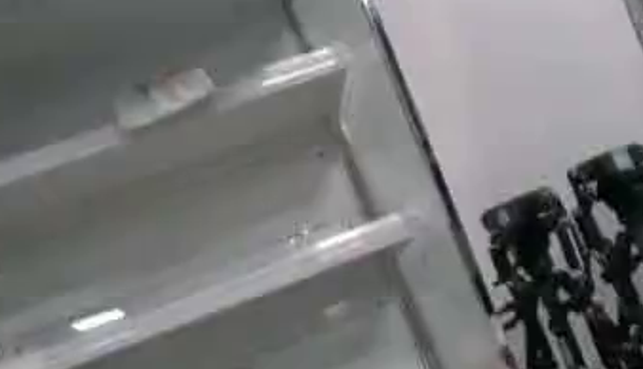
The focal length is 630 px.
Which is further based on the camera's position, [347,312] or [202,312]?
[347,312]

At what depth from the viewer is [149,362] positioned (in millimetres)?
1357

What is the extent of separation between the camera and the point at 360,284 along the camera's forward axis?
4.733ft

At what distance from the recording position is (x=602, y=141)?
184.0 centimetres

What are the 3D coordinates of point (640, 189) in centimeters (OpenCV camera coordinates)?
(69.4, 1.1, 134.3)

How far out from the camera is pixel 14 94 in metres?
1.515

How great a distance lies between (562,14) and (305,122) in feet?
3.033

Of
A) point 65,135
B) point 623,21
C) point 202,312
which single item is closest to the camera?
point 202,312

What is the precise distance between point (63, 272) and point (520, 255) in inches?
39.46

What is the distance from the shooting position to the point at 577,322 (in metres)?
1.214

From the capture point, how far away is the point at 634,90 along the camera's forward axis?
188.4cm

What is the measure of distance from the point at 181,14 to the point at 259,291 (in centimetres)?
77.2

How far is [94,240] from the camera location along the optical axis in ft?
4.707

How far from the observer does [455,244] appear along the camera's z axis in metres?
1.014

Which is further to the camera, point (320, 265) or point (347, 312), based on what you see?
point (347, 312)

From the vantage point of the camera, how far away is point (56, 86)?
153.2 centimetres

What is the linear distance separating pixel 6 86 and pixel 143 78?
314 mm

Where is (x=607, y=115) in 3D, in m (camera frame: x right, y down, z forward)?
(0.853, -0.205, 1.858)

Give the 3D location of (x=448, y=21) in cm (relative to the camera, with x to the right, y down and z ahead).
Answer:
(36.7, -46.6, 183.7)

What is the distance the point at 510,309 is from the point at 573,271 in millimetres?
242

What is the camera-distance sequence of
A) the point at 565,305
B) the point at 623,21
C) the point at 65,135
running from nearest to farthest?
the point at 565,305
the point at 65,135
the point at 623,21

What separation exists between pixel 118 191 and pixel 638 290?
115.8 centimetres

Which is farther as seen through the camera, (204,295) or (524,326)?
(524,326)
